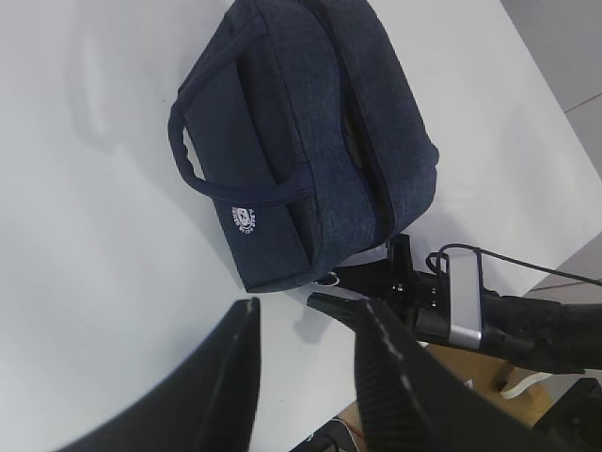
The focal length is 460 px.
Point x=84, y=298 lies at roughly 40.9 centimeters from the camera.
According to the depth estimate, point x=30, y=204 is 41.0 centimeters from the camera.
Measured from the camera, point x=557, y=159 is 71.5 centimeters away.
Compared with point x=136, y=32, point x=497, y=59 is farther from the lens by 23.1 centimeters.
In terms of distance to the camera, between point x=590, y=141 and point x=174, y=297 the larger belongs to point x=590, y=141.
